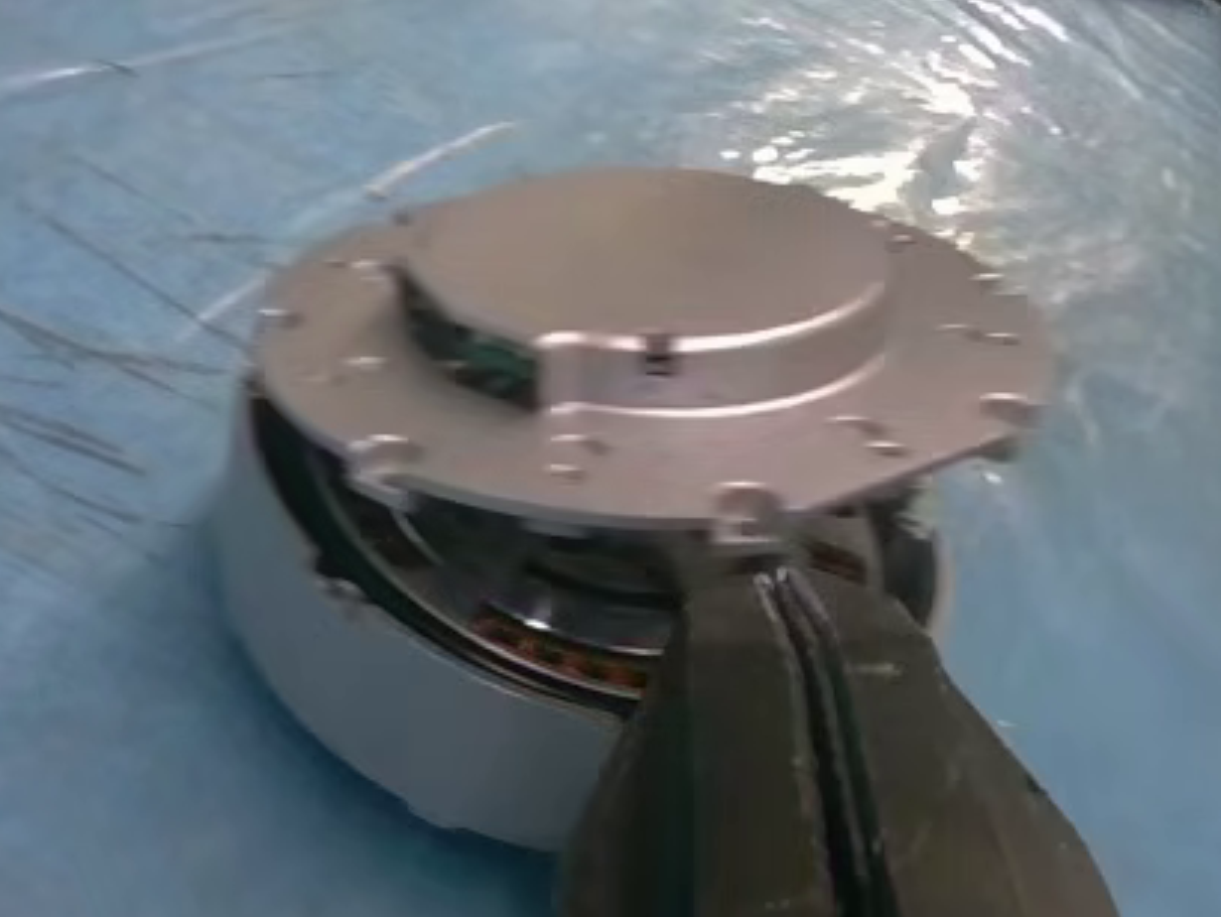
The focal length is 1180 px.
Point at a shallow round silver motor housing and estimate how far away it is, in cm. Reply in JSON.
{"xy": [531, 391], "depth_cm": 11.1}
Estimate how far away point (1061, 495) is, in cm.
26.4
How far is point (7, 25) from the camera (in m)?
0.262
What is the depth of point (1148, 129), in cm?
48.3
